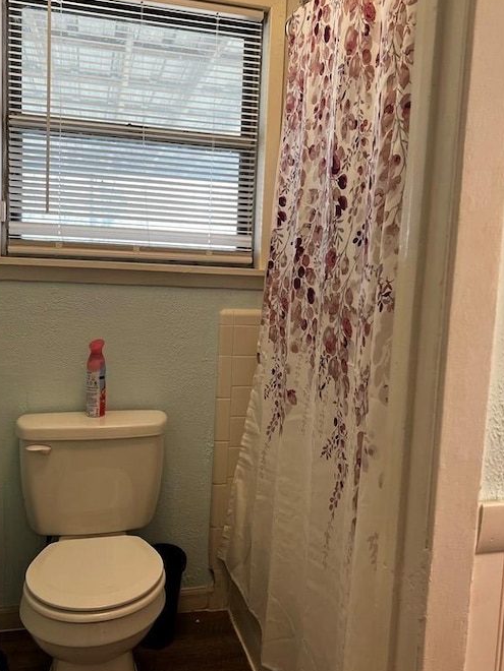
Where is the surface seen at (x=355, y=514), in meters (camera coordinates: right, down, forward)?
(0.20, 0.35, 1.16)

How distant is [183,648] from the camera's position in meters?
2.04

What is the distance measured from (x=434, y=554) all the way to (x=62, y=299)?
1.55 meters

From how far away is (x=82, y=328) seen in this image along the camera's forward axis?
202cm

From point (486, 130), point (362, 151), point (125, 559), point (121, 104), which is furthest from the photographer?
point (121, 104)

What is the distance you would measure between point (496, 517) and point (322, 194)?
92 centimetres

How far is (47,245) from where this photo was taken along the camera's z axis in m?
2.03

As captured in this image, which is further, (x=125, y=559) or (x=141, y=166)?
(x=141, y=166)

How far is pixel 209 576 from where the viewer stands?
2.23 meters

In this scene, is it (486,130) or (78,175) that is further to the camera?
(78,175)

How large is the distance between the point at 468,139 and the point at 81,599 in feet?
4.54

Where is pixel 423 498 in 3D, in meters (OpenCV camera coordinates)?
(0.22, 0.21, 0.78)

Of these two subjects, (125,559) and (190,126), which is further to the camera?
(190,126)

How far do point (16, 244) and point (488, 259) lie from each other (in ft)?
5.51

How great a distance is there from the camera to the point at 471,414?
2.51ft

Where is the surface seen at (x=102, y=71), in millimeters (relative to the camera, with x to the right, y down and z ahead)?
(-494, -873, 1991)

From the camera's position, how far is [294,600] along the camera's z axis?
1.57 metres

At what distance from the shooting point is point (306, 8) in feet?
5.42

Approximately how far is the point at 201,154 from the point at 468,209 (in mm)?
1536

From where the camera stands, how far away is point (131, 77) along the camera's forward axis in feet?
6.62

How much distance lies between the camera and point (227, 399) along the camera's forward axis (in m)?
2.15

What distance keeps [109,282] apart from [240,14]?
102 centimetres

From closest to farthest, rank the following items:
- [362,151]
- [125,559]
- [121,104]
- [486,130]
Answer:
[486,130] → [362,151] → [125,559] → [121,104]
